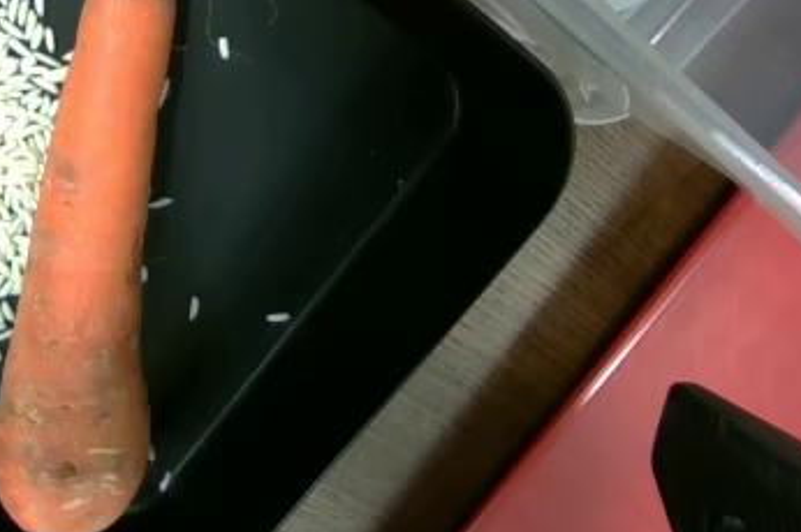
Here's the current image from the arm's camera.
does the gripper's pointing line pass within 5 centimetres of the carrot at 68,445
no
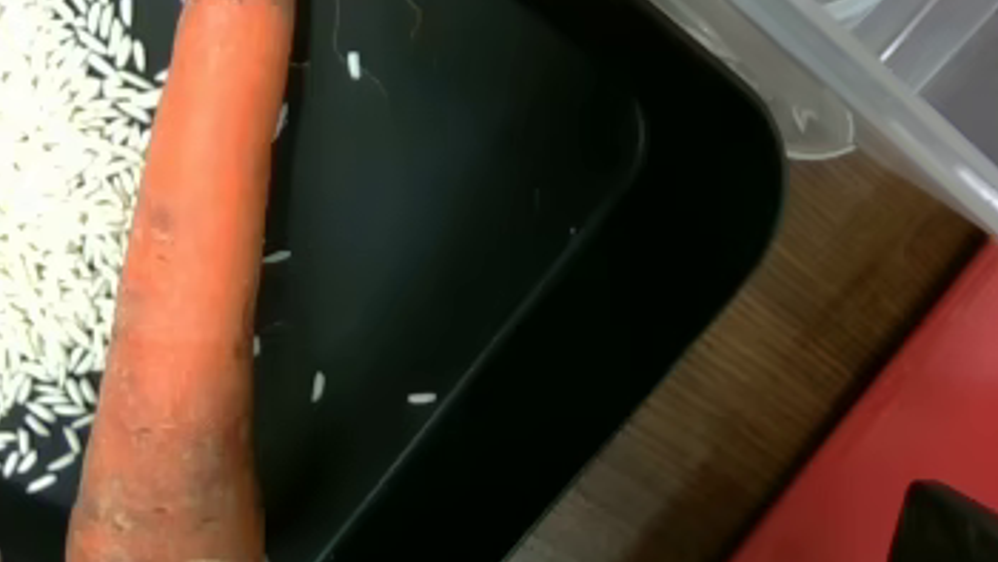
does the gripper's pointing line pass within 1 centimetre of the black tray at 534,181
no
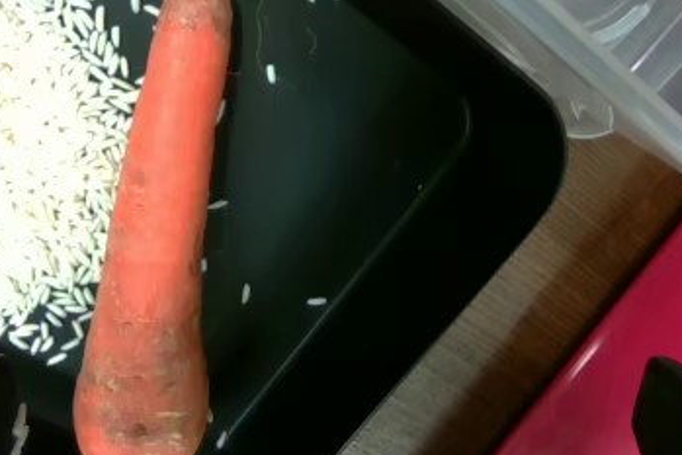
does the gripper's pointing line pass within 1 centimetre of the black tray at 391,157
no
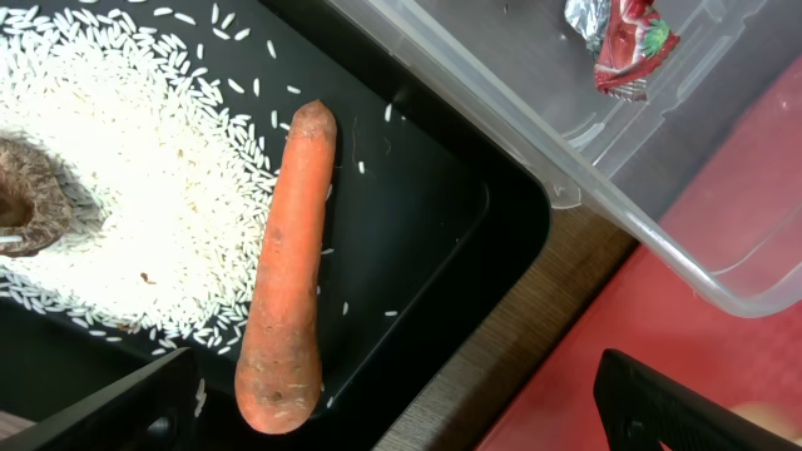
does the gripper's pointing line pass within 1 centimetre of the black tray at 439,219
no
